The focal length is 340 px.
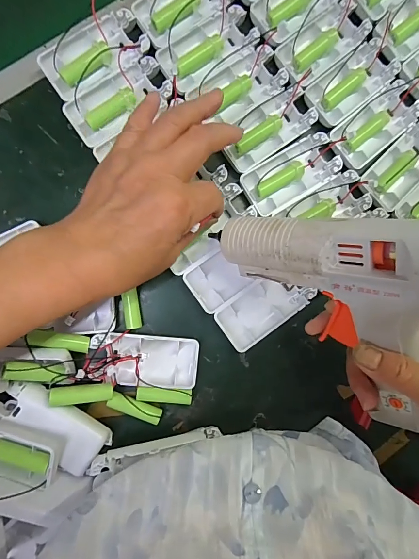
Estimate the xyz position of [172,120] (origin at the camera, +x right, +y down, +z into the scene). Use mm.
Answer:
(-24, -104, 219)

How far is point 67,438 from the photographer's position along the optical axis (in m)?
0.277

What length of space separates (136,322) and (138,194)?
0.442 feet

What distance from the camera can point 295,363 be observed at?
328 millimetres

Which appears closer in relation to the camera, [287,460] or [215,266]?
[287,460]

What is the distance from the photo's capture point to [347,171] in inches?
12.55

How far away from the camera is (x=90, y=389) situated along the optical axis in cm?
28.6

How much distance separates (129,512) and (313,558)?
0.121 m

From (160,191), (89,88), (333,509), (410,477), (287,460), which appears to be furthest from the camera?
(410,477)

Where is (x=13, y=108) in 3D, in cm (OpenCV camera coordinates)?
(-17.8, -15.5, 30.5)

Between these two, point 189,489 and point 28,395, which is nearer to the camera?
point 189,489

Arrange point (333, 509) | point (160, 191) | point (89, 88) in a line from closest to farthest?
point (160, 191) → point (333, 509) → point (89, 88)

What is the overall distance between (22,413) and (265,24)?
404mm

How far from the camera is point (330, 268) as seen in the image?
222mm

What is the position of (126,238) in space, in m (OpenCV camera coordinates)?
(-0.052, -0.025, 0.209)

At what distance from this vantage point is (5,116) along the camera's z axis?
12.00 inches

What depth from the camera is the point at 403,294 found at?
0.202 m

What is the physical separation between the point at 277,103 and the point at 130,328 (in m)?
0.252

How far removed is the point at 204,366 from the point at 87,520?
150 mm

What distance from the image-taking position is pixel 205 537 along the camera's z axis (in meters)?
0.222

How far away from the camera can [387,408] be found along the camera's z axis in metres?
0.257

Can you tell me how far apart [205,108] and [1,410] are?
284 millimetres

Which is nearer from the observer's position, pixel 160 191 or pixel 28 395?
pixel 160 191
